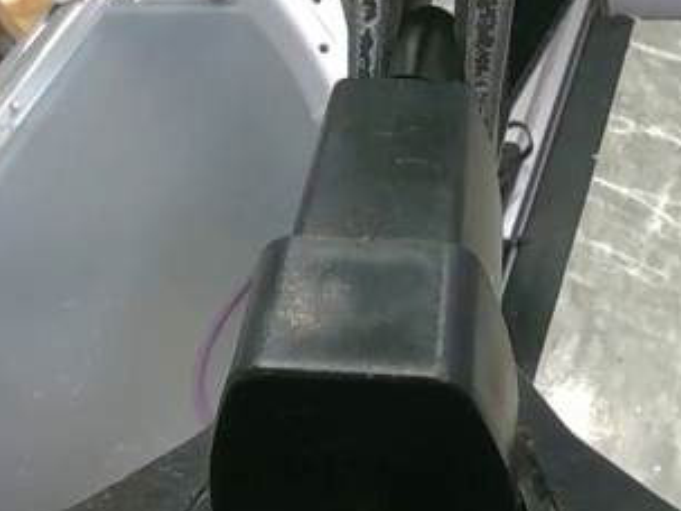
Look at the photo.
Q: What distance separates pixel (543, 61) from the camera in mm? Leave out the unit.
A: 694
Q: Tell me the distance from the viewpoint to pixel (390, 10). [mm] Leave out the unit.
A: 125
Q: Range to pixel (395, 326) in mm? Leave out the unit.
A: 72
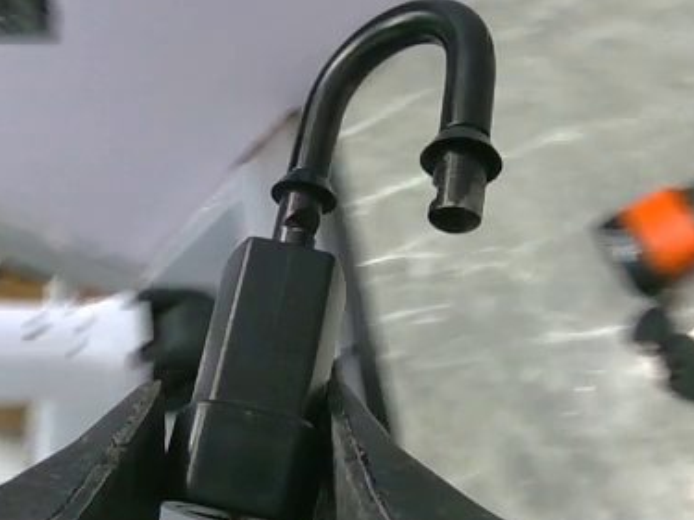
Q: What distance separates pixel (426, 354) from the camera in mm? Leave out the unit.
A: 489
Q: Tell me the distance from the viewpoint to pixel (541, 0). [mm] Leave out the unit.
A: 528
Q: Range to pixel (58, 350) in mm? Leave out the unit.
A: 438
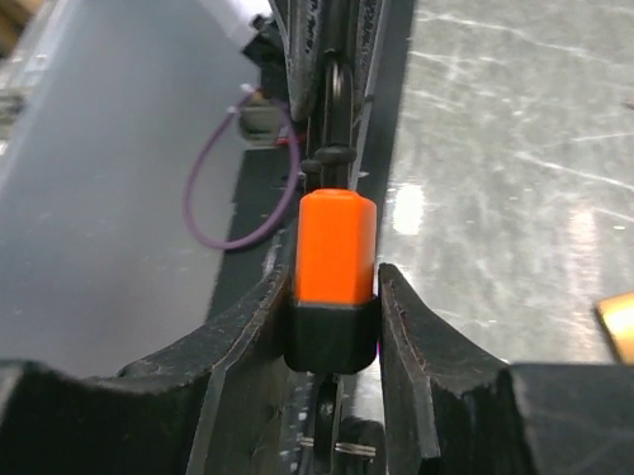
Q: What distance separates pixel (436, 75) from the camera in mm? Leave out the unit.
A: 521
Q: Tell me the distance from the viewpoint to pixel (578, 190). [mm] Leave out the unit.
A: 422
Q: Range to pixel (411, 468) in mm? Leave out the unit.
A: 61
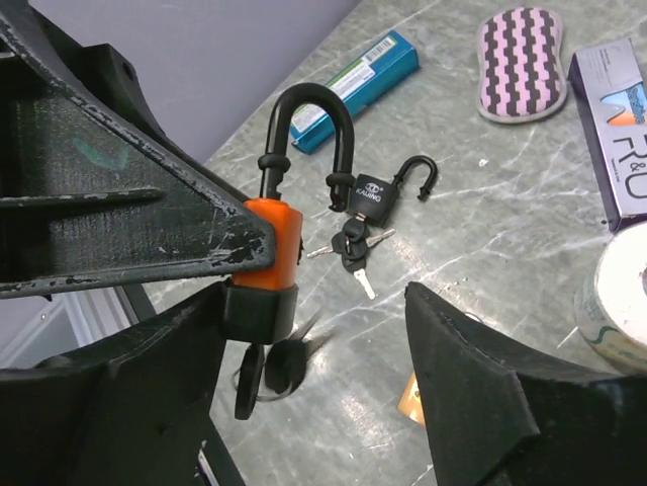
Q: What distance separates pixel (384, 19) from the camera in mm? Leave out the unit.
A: 572
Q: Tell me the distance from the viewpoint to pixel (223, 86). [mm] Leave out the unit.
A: 593
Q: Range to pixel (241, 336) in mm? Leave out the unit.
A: 116
